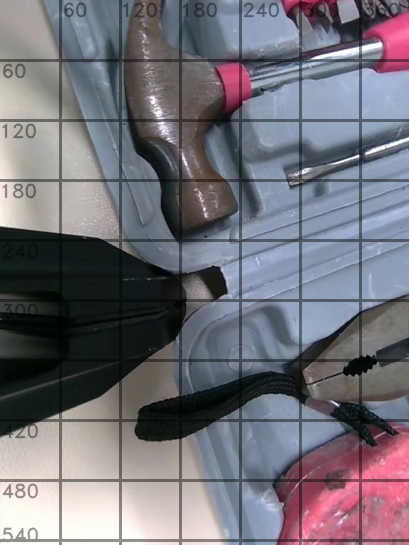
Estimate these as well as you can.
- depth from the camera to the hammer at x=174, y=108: 9cm.
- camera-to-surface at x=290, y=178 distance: 10cm.
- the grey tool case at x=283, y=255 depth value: 9cm.
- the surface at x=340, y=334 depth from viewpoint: 9cm.
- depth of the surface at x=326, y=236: 9cm.
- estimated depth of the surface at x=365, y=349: 9cm.
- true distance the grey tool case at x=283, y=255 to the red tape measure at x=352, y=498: 7cm.
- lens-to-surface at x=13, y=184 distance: 10cm.
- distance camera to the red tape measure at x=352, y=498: 9cm.
